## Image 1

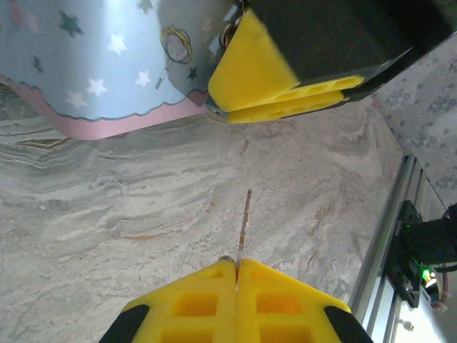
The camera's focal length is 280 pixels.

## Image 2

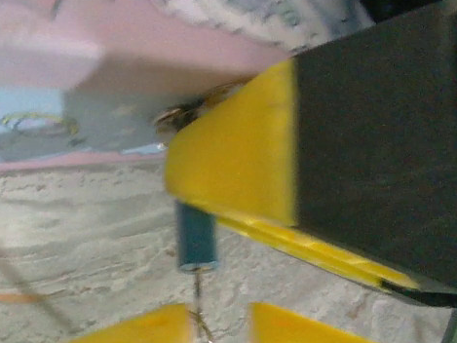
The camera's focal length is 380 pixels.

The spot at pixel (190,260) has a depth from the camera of 0.098 m.
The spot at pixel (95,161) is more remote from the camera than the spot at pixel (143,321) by 0.057 m.
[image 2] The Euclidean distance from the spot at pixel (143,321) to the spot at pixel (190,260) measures 0.023 m.
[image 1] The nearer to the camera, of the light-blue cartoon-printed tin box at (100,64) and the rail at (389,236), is the light-blue cartoon-printed tin box.
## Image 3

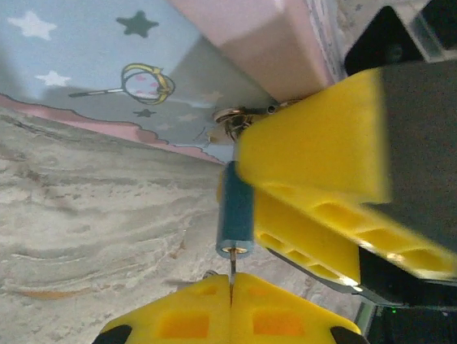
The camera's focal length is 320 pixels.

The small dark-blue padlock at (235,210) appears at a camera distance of 0.090 m.
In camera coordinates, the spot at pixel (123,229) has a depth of 0.131 m.
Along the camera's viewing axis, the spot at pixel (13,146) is 0.103 m out.
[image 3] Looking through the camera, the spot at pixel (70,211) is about 0.115 m away.
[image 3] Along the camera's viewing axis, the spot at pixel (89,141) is 0.126 m out.
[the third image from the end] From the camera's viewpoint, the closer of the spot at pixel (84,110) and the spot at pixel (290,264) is the spot at pixel (84,110).
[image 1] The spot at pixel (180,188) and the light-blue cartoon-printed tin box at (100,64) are 0.128 m apart.
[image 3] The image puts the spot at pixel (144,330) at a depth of 0.062 m.
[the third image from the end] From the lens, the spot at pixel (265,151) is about 0.297 m away.
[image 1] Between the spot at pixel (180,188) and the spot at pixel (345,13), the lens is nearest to the spot at pixel (345,13).
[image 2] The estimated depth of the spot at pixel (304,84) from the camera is 0.073 m.
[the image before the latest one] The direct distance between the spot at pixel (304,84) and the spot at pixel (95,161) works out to 0.089 m.
